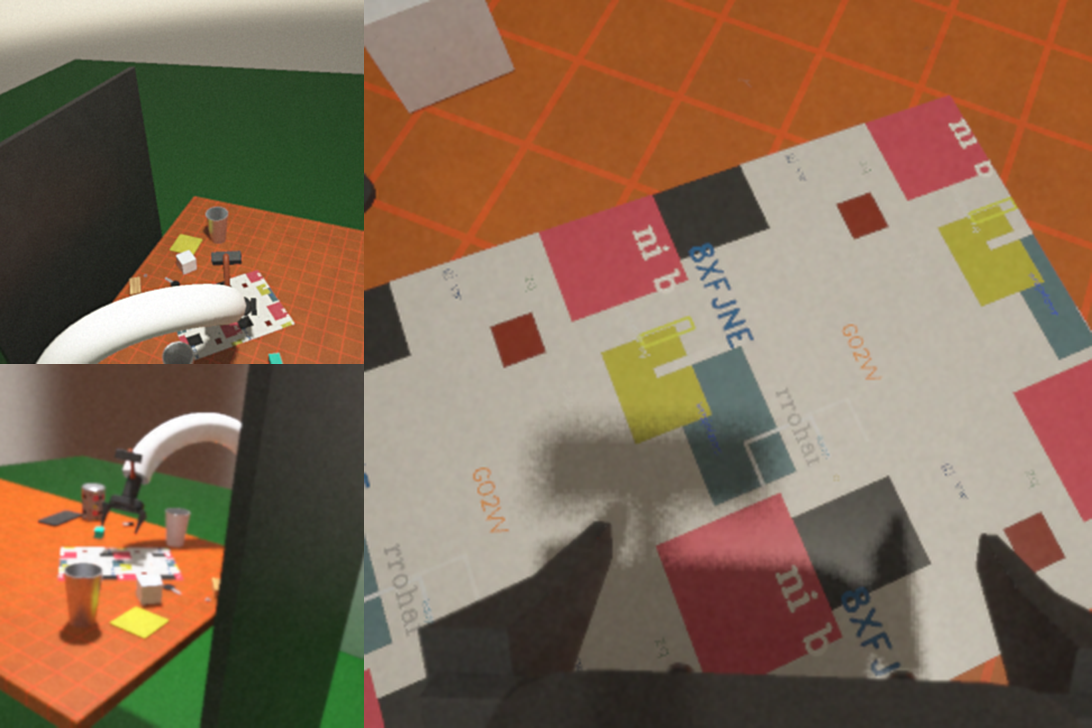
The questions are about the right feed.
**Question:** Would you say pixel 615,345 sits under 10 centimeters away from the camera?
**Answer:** no

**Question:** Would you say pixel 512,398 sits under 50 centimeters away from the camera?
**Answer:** yes

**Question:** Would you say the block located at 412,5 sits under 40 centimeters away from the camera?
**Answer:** yes

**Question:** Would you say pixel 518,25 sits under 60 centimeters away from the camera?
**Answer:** yes

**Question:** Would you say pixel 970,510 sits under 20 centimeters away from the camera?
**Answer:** no

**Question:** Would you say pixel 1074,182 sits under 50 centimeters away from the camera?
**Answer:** yes

